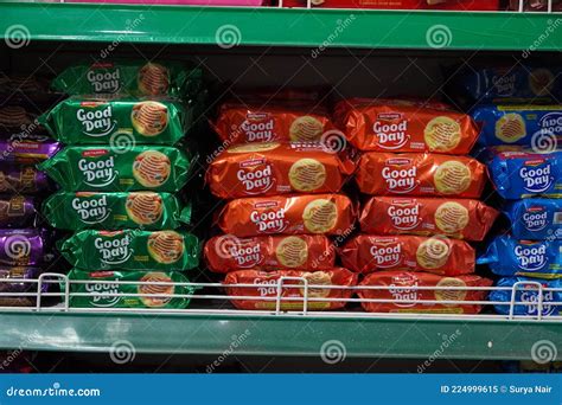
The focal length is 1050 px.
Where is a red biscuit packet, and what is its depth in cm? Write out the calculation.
Location: (408, 255)
Edges: (339, 251), (474, 257)
Size in pixels = √((474 - 339)² + (257 - 251)²) = 135 px
Actual size ≈ 16.9 cm
Depth = focal length × actual size / size in pixels = 1050 × 16.9 / 135 = 131.4 cm
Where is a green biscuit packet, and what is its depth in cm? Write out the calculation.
Location: (119, 168)
Edges: (39, 168), (189, 168)
Size in pixels = 189 - 39 = 150 px
Actual size ≈ 18.5 cm
Depth = focal length × actual size / size in pixels = 1050 × 18.5 / 150 = 129.5 cm
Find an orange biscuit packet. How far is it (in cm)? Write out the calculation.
Location: (278, 169)
Edges: (208, 173), (353, 166)
Size in pixels = √((353 - 208)² + (173 - 166)²) = 145 px
Actual size ≈ 18.2 cm
Depth = focal length × actual size / size in pixels = 1050 × 18.2 / 145 = 131.8 cm
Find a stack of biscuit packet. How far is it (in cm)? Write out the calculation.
Location: (123, 181)
Edges: (121, 60), (128, 307)
Size in pixels = √((128 - 121)² + (307 - 60)²) = 247 px
Actual size ≈ 30.6 cm
Depth = focal length × actual size / size in pixels = 1050 × 30.6 / 247 = 130.1 cm
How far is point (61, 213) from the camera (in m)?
1.305
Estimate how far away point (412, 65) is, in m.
1.570
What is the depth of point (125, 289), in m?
1.307
